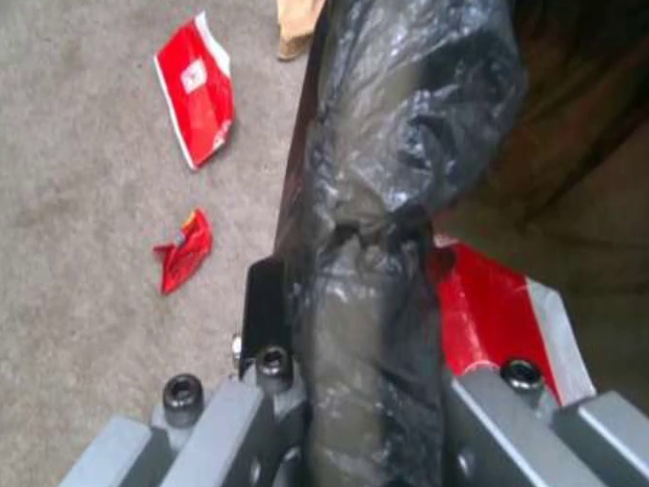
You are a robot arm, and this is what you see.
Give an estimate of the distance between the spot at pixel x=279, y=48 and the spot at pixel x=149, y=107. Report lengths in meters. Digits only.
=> 0.20
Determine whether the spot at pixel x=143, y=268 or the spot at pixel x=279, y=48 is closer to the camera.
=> spot at pixel x=143, y=268
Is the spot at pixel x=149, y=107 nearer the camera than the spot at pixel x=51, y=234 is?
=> No.
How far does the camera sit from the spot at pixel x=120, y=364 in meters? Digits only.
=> 0.41
